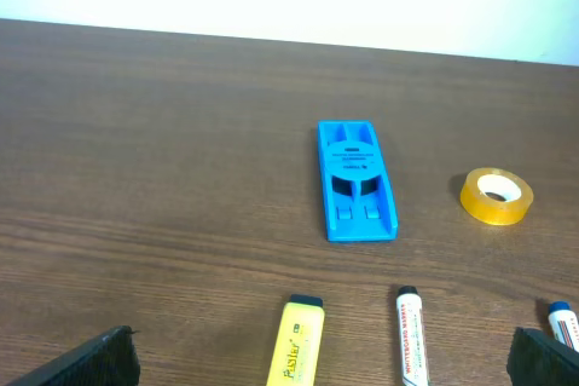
How wide is the tape near (497, 196) from the gripper's point of view? No need to be exact. 54 millimetres.
Compare the blue cap near (560, 306) with the yellow highlighter near (290, 367): which one is closer to the camera? The yellow highlighter.
camera to the tape near (497, 196) distance pls
No need to be exact. 338 millimetres.
